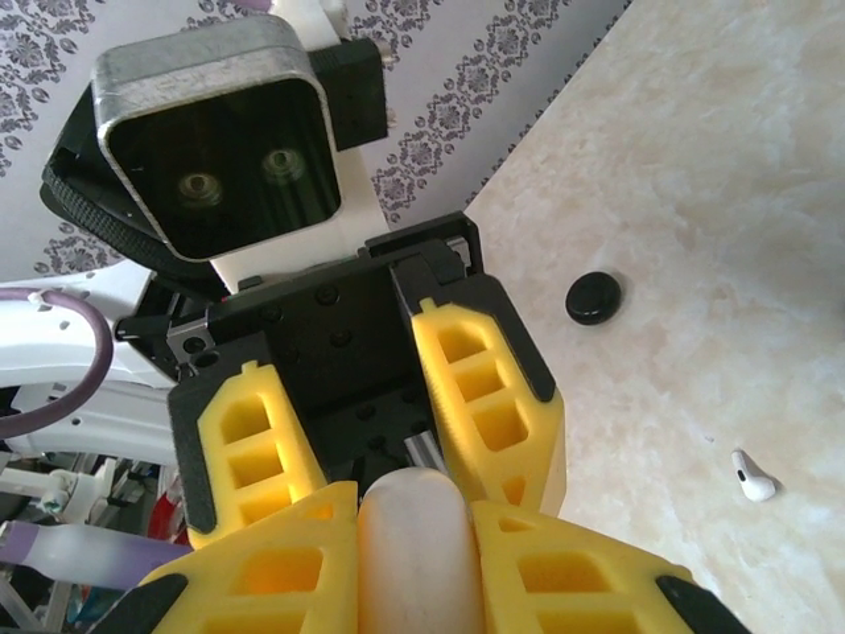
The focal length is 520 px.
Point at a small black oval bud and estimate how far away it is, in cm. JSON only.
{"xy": [593, 297], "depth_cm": 44.2}
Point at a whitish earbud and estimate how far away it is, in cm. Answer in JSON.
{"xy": [754, 480], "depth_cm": 30.7}
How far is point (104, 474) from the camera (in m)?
1.243
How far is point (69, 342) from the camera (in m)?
0.281
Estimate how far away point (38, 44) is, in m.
0.514
